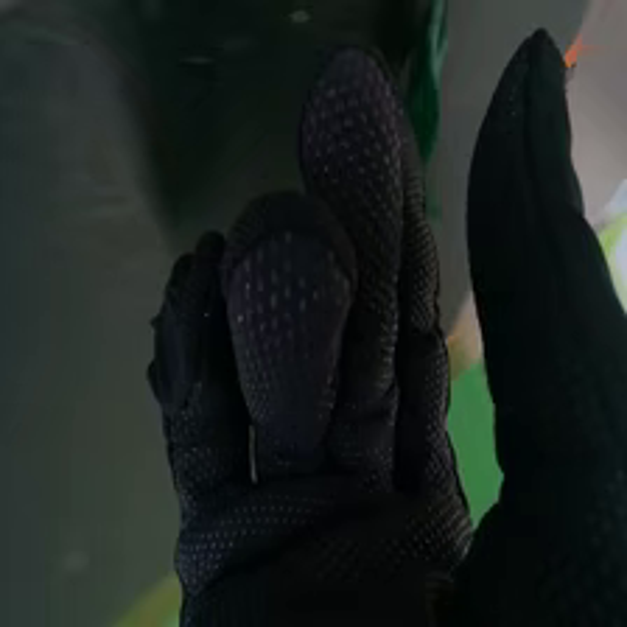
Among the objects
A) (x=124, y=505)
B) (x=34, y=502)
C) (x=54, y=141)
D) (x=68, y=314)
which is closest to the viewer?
(x=54, y=141)

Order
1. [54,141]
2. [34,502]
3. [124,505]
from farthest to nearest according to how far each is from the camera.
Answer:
[124,505]
[34,502]
[54,141]

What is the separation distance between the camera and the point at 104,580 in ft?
0.788

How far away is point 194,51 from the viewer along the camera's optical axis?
104 mm

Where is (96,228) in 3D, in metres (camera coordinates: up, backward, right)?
(0.017, -0.115, -0.081)

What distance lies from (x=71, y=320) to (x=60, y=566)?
0.134m

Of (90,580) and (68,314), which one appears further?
(90,580)

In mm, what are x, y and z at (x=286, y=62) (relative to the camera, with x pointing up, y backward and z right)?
(53, -120, -11)

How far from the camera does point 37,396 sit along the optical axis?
13.6cm

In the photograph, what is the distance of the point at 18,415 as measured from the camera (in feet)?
0.446

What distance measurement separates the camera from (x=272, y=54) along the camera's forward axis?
0.379ft

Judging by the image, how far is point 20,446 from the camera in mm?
144

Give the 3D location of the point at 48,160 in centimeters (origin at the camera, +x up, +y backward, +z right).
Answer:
(2.7, -9.9, -8.4)

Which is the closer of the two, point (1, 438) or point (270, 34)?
point (270, 34)

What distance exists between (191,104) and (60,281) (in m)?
0.063

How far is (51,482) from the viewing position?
16.4cm

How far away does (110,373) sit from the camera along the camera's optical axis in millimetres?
150

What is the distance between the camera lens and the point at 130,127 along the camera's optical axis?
105 millimetres

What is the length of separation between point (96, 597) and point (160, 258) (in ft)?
0.676

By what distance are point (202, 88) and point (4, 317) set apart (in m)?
0.087

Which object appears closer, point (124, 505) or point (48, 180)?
point (48, 180)
